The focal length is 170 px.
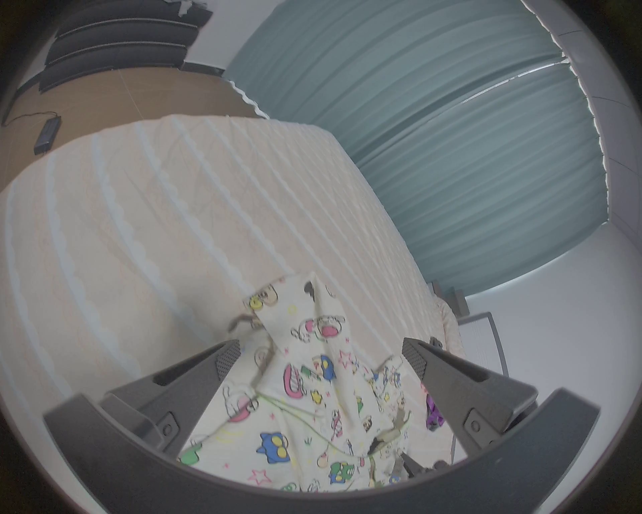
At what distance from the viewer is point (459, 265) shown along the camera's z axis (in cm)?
139.3

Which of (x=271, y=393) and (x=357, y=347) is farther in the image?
(x=357, y=347)

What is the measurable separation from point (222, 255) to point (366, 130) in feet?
4.450

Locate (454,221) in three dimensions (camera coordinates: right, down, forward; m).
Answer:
(1.115, -0.292, 1.197)

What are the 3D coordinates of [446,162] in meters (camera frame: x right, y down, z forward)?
(0.919, -0.684, 0.994)

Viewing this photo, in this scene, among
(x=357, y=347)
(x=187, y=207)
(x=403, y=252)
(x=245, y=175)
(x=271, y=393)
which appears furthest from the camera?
(x=403, y=252)

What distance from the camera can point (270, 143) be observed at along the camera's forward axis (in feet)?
1.309

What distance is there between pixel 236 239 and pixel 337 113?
1381mm

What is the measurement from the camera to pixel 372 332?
15.36 inches

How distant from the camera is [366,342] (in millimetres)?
356

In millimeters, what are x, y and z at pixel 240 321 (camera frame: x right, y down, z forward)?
(-96, 77, 190)

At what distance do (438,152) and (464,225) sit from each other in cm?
64.4

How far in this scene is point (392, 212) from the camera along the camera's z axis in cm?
136.4

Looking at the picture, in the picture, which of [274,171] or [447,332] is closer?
[274,171]

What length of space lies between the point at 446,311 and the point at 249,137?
1664 millimetres

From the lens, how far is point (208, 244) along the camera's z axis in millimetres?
198

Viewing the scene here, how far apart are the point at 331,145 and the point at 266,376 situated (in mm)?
955

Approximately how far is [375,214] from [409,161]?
0.684m

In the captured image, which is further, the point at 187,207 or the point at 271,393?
the point at 187,207

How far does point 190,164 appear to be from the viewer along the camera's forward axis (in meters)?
0.211

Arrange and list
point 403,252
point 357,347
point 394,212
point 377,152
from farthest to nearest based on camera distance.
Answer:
1. point 394,212
2. point 377,152
3. point 403,252
4. point 357,347

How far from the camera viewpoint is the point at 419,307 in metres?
0.797

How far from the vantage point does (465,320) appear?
131.3 cm
